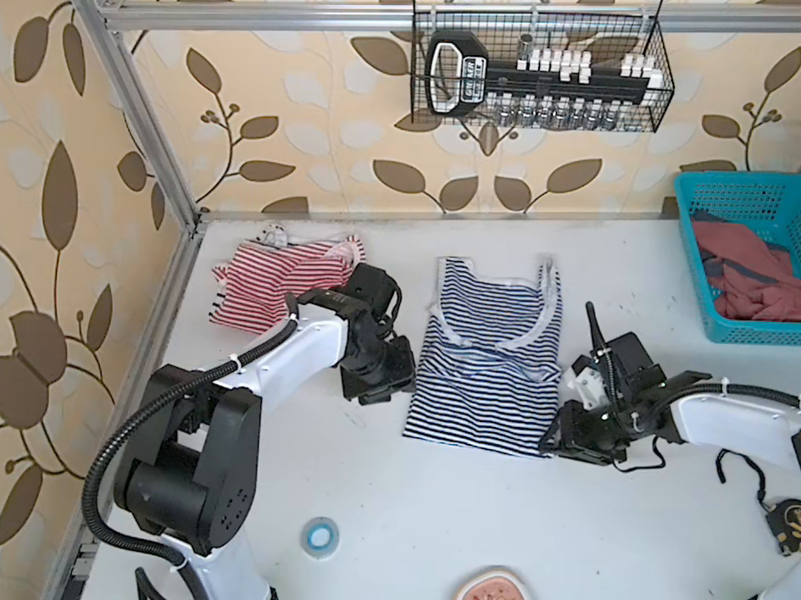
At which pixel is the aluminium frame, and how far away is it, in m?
(116, 19), 0.929 m
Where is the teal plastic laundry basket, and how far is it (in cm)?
(775, 262), 113.1 cm
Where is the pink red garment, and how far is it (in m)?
(791, 298), 1.025 m
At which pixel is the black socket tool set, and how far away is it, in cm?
(544, 89), 85.4 cm
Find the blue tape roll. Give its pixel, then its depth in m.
(319, 536), 0.851 m
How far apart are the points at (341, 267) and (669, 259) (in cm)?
60.1
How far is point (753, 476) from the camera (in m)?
0.905
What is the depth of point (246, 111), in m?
1.084
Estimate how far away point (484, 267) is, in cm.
113.5
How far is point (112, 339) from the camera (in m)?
1.009
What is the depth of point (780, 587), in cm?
61.9
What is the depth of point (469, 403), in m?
0.958
